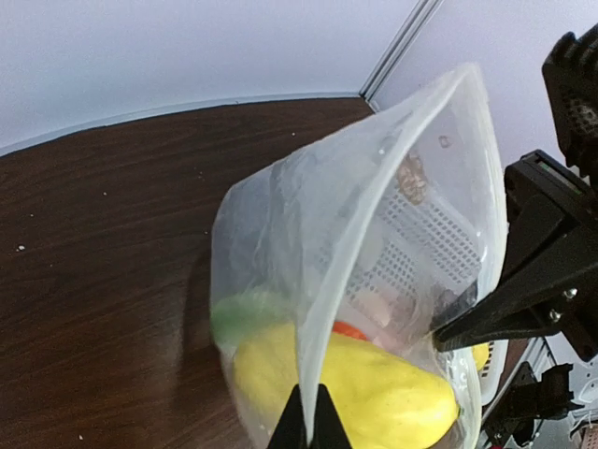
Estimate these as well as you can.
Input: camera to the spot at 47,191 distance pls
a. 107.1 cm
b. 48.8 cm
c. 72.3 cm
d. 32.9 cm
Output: d
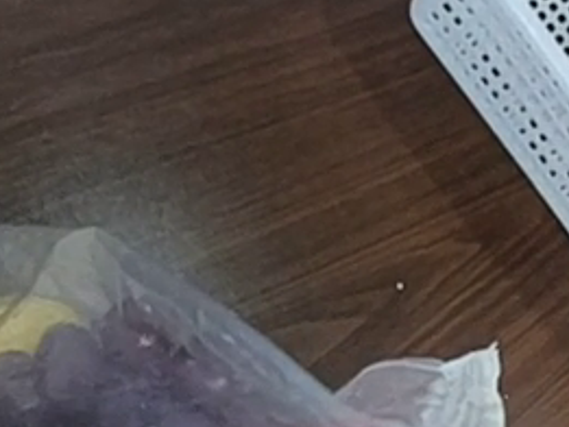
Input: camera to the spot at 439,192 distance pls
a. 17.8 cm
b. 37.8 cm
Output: b
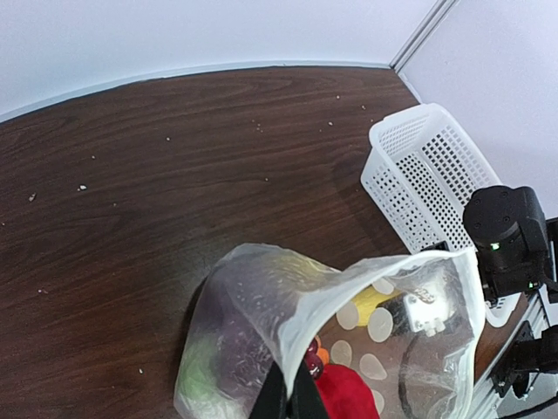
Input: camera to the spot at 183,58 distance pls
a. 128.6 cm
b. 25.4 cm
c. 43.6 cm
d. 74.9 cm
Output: c
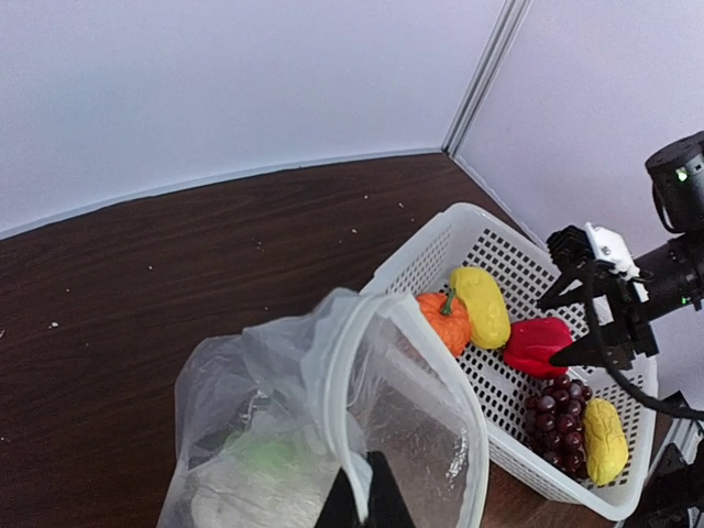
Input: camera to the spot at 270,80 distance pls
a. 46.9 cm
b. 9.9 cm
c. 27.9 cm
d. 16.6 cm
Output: a
